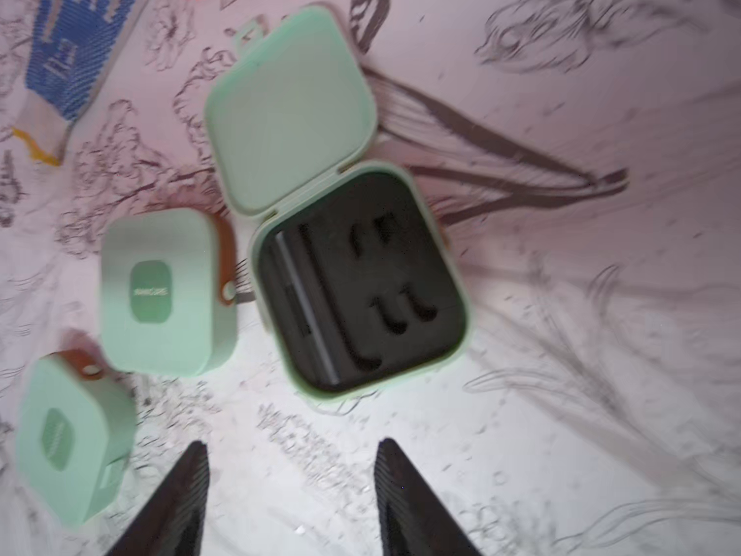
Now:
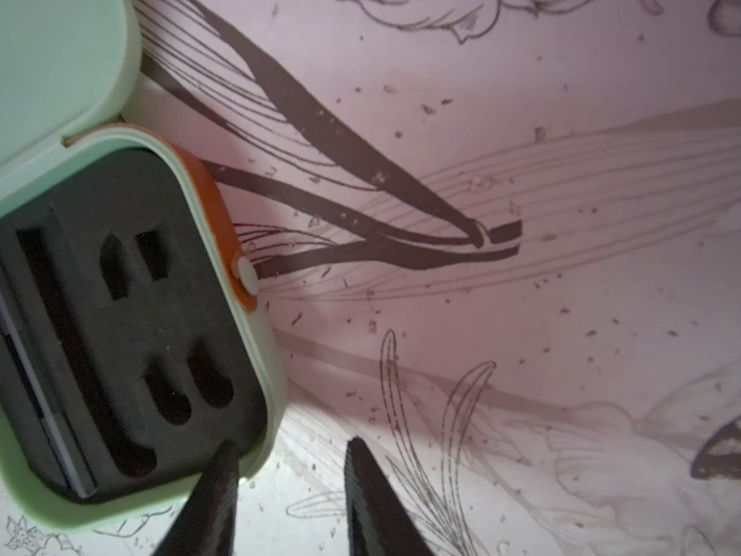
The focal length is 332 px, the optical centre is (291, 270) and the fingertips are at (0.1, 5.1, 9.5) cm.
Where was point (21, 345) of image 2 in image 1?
[301, 290]
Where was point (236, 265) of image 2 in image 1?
[443, 230]
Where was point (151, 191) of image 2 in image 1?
[385, 193]
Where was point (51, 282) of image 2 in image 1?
[315, 253]
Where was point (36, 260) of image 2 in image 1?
[306, 241]
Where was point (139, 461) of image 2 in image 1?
[368, 361]
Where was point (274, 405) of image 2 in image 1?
[469, 319]
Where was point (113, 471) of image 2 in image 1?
[350, 368]
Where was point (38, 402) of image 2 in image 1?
[308, 324]
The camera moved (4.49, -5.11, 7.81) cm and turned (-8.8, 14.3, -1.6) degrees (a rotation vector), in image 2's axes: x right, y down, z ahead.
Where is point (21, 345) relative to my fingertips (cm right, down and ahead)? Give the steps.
In image 1: (301, 290)
Lens distortion: small
With the camera's turn undone = (301, 290) rotated by (8.8, -14.3, 1.6) degrees = (217, 238)
Shift in x = 217 - 21 = 196 px
Pixels from centre = 217 - 291 = -74 px
Depth = (focal length × move right - pixels from centre × move ahead) / shift = (332 × 4.49 - (-74) × 7.81) / 196 = (1490.68 - (-577.94)) / 196 = 2068.62 / 196 = 10.6 cm
Right of the camera ≈ -8.6 cm
Down from the camera ≈ 2.2 cm
From the fingertips = (right, down, depth) - fingertips = (-8.6, 2.2, 10.6) - (0.1, 5.1, 9.5) = (-8.7, -2.9, 1.1) cm
Between the fingers? no
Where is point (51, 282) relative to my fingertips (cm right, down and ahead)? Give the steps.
In image 1: (315, 253)
Lens distortion: small
With the camera's turn undone = (315, 253) rotated by (8.8, -14.3, 1.6) degrees = (232, 200)
Shift in x = 232 - 51 = 181 px
Pixels from centre = 232 - 291 = -59 px
Depth = (focal length × move right - pixels from centre × move ahead) / shift = (332 × 4.49 - (-59) × 7.81) / 181 = (1490.68 - (-460.79)) / 181 = 1951.47 / 181 = 10.8 cm
Right of the camera = (x - centre x) × depth / focal length = (51 - 291) × 10.8 / 332 = -7.8 cm
Down from the camera = (y - centre y) × depth / focal length = (282 - 270) × 10.8 / 332 = 0.4 cm
From the fingertips = (right, down, depth) - fingertips = (-7.8, 0.4, 10.8) - (0.1, 5.1, 9.5) = (-7.9, -4.7, 1.3) cm
Between the fingers? no
